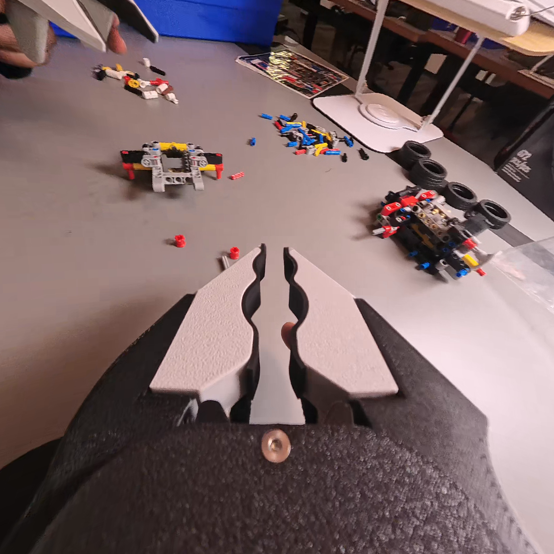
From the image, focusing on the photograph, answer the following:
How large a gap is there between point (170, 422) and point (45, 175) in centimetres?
26.7

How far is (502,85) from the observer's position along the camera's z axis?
1.242 metres

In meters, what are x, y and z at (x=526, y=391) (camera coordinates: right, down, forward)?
(0.196, 0.090, 0.198)

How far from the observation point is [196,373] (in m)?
0.068

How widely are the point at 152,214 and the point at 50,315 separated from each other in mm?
105

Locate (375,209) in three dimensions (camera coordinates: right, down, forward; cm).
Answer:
(11.6, -8.1, 29.1)

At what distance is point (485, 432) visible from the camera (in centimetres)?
17.2

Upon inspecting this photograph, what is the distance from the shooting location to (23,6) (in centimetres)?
16.3

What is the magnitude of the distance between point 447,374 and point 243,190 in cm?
24.3

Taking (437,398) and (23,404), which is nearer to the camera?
(437,398)

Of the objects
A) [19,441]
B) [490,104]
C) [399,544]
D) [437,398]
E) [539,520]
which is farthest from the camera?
[490,104]

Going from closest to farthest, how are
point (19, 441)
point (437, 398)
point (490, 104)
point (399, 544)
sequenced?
1. point (399, 544)
2. point (437, 398)
3. point (19, 441)
4. point (490, 104)

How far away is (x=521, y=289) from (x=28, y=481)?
40.4 cm

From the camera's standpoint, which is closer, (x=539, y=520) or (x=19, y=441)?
(x=19, y=441)

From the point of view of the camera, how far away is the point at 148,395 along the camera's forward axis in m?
0.063

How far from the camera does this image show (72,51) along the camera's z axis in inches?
13.54

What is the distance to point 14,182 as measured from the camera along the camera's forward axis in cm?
20.4

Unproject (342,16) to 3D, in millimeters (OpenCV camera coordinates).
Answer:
(415, -1642, 1524)

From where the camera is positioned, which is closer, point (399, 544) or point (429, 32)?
point (399, 544)

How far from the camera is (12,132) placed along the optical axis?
23.4cm

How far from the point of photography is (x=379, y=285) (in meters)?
0.226

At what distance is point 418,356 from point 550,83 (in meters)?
1.619

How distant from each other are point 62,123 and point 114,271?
0.664ft
